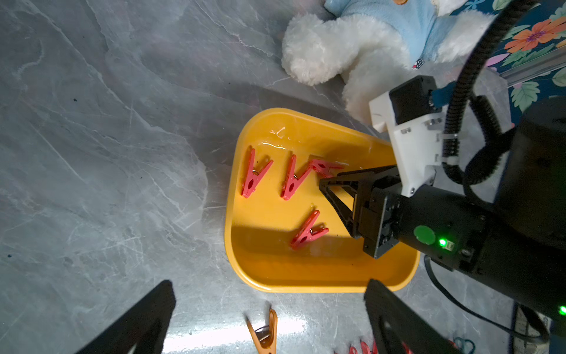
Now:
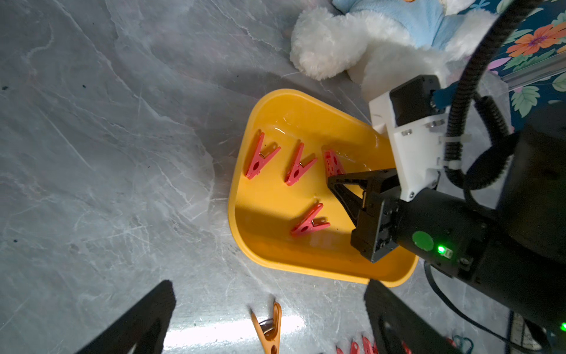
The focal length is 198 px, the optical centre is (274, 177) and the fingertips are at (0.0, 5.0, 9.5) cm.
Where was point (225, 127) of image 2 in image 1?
[218, 135]
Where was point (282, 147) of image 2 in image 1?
[275, 160]
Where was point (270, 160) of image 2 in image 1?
[264, 175]
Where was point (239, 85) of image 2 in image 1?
[231, 92]
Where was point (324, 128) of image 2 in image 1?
[316, 139]
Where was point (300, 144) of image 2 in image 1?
[292, 156]
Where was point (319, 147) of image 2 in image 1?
[312, 156]
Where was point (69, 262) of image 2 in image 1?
[63, 275]
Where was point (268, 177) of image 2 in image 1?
[263, 192]
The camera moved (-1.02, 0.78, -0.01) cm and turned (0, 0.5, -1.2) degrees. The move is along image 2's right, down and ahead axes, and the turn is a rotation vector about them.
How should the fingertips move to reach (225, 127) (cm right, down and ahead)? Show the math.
In image 1: (218, 135)
Lens distortion: small
With the camera's turn undone = (218, 135) rotated by (0, -0.5, 1.2) degrees = (217, 134)
Parallax in x = 217 - 225 = -8 px, too small to triangulate
Estimated depth ≈ 24.0 cm
Right of the camera ≈ -5.9 cm
Down from the camera ≈ -5.7 cm
From the fingertips = (right, down, depth) - fingertips = (-5.9, -5.7, 24.0) - (0.0, 5.0, 9.5) = (-5.9, -10.7, 14.5) cm
If I closed now, would that point be between the fingertips? no
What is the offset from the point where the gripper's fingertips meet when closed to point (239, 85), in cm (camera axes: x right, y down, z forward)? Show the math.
In image 1: (231, 92)
Lens distortion: small
With the camera's turn undone = (231, 92) rotated by (0, -0.5, 1.2) degrees = (231, 91)
Parallax in x = 231 - 239 = -8 px, too small to triangulate
Estimated depth ≈ 25.2 cm
Right of the camera ≈ -4.4 cm
Down from the camera ≈ -11.0 cm
From the fingertips = (right, down, depth) - fingertips = (-4.4, -11.0, 25.2) - (0.0, 5.0, 9.5) = (-4.4, -16.0, 15.7) cm
If I closed now, would that point be between the fingertips? no
